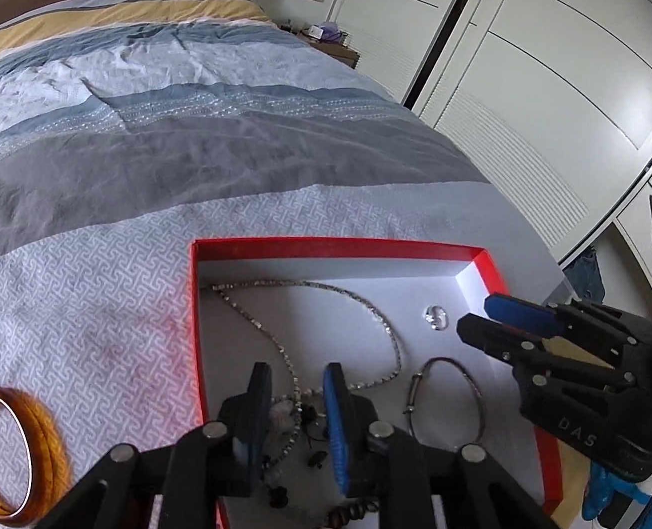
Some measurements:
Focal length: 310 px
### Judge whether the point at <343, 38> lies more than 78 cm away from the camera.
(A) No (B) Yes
B

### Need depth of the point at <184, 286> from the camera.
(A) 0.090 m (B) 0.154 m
B

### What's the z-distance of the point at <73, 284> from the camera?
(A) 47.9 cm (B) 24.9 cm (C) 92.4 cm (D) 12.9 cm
D

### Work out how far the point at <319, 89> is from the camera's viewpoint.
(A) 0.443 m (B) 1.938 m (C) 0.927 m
A

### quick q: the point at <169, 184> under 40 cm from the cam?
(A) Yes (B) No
A

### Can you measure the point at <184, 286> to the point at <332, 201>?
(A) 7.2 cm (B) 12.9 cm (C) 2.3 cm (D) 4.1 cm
B

